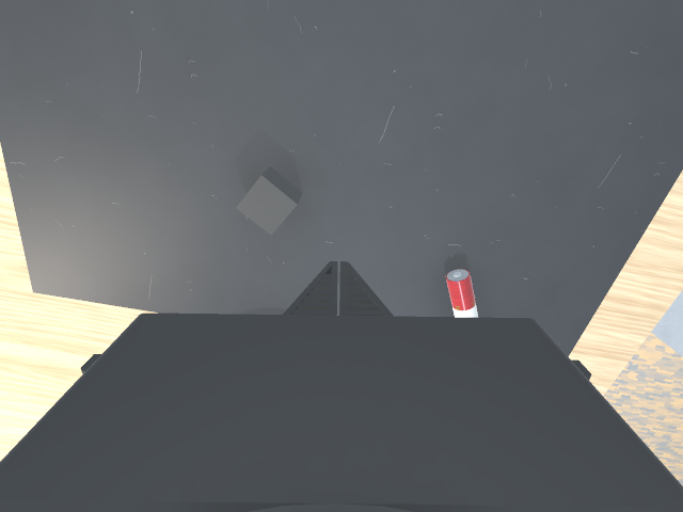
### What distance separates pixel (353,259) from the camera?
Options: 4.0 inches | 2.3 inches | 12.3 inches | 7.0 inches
12.3 inches

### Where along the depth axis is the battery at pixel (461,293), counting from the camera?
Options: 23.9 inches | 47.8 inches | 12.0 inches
12.0 inches

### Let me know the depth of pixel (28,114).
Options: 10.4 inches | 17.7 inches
10.4 inches

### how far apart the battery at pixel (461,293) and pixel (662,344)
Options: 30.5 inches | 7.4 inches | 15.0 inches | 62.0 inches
62.0 inches

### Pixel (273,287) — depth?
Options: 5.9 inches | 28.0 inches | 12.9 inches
12.9 inches

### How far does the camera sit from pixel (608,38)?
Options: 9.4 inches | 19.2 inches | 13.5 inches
9.4 inches

